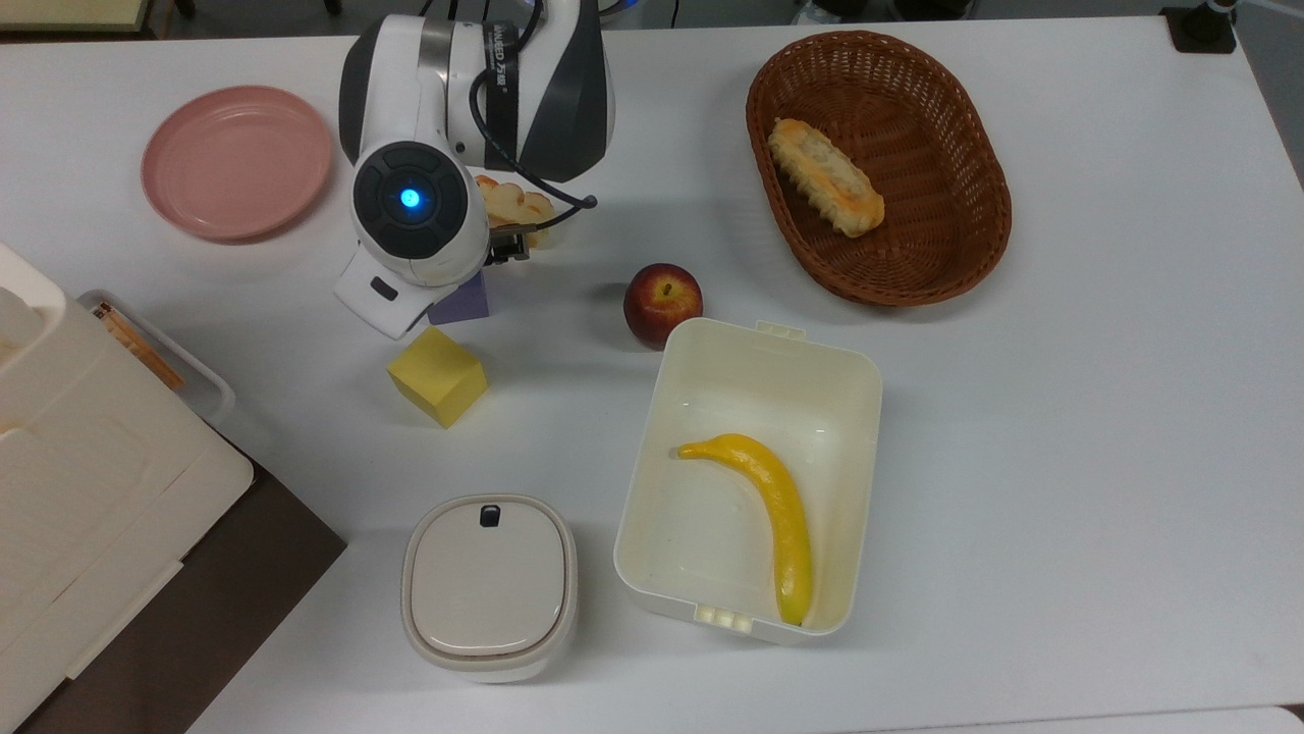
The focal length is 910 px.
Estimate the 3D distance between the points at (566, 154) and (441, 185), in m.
0.099
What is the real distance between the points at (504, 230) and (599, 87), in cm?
24.1
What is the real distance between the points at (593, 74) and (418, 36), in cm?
11.7
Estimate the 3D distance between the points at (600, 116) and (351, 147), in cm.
16.7
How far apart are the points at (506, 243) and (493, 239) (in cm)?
1.2
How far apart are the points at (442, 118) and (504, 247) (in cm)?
24.3
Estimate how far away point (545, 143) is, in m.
0.614
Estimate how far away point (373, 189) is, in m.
0.556
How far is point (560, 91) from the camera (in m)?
0.602
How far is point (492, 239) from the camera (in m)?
0.812
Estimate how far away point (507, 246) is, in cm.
82.5
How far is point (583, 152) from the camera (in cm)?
62.9
